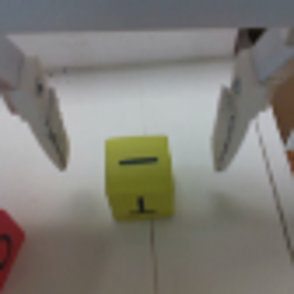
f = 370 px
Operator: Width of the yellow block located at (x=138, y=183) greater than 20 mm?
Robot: Yes
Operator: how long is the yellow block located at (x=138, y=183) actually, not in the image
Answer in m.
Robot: About 0.05 m
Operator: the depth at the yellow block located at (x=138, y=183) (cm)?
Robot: About 19 cm
